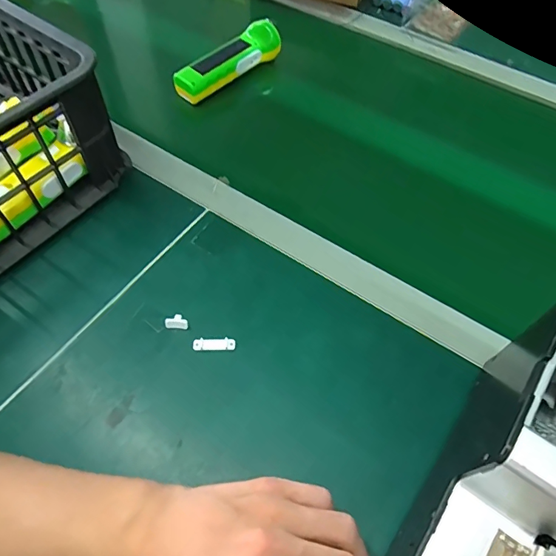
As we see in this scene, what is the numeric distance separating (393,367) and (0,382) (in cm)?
33.8

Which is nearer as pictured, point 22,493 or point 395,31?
point 22,493

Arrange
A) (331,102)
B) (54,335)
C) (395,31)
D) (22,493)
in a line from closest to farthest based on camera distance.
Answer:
(22,493), (54,335), (395,31), (331,102)

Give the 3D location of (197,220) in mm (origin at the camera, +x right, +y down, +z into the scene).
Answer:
(-86, -61, 472)

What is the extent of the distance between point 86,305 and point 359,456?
0.918ft

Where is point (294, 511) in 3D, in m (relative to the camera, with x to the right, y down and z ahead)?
(0.010, 0.144, 0.272)

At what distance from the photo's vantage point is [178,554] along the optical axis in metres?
0.261

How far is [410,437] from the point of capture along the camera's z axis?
36.0 centimetres

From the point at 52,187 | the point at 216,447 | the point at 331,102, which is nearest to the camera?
the point at 216,447

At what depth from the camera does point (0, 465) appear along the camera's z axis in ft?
0.983

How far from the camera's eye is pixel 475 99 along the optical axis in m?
0.959

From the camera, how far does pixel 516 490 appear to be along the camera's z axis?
26.2cm

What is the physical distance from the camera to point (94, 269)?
16.97 inches

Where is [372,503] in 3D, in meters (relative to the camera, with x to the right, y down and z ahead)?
(0.072, 0.173, 0.338)

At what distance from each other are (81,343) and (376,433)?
0.885ft

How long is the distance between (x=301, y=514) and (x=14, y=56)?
57.4 centimetres

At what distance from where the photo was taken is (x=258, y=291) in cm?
43.7

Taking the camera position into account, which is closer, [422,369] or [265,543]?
[265,543]

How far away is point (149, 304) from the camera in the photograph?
418 mm

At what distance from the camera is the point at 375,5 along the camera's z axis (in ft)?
2.549

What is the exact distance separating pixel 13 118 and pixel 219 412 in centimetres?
28.8

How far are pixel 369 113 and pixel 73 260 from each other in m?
0.816

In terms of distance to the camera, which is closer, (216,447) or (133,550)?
(133,550)
